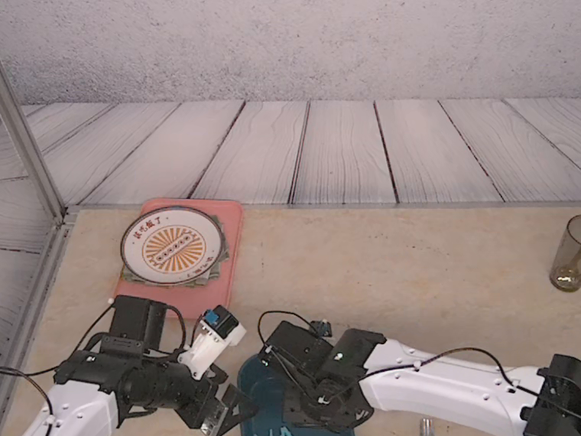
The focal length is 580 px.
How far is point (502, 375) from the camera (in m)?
0.527
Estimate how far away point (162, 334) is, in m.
0.712
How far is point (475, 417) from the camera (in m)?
0.529
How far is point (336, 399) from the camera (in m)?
0.622
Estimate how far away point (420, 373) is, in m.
0.573
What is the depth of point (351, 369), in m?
0.614
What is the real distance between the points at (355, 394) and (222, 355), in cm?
20.5
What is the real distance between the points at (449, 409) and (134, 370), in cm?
32.7
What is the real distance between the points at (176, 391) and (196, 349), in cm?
5.8
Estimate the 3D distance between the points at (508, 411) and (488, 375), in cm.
4.6
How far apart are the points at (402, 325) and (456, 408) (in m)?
0.509
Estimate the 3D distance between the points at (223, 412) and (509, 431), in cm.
35.3
